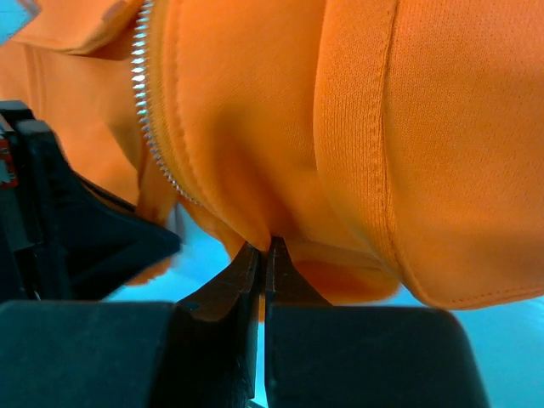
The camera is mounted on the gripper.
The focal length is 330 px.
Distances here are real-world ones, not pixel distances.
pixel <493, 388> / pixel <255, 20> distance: 18.8 centimeters
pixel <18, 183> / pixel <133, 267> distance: 8.0 centimeters
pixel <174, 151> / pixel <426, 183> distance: 8.2 centimeters
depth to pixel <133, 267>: 19.2 centimeters
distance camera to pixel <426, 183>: 10.1 centimeters
